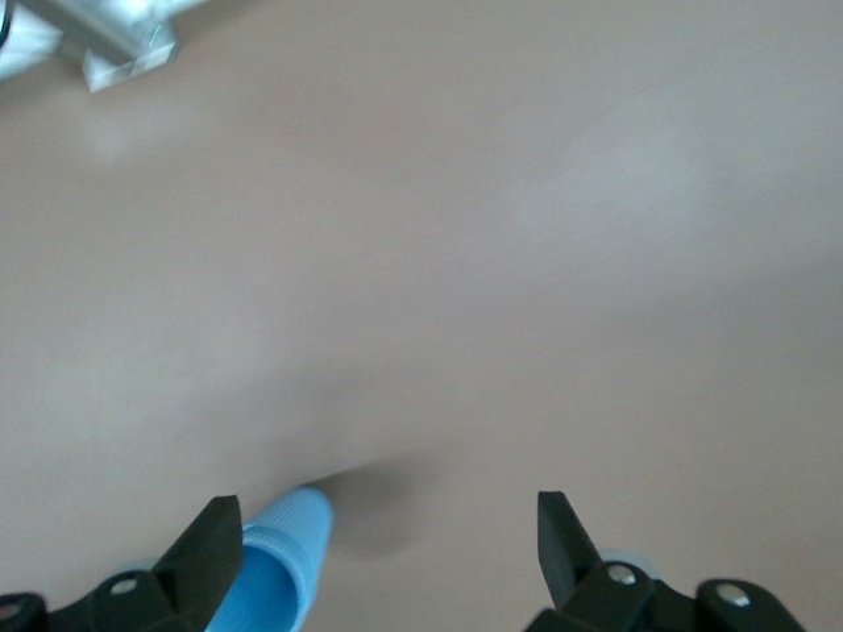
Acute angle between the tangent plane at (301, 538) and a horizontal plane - 81 deg
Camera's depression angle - 84 deg
